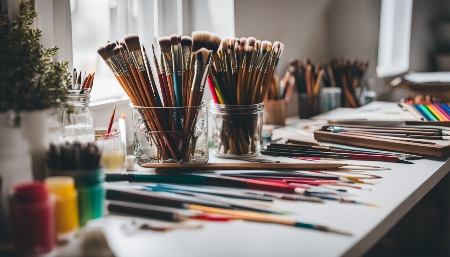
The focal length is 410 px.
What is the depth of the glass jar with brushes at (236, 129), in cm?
106.4
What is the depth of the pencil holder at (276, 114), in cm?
148.0
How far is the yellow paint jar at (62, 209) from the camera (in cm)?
58.1
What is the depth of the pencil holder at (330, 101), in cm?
177.0
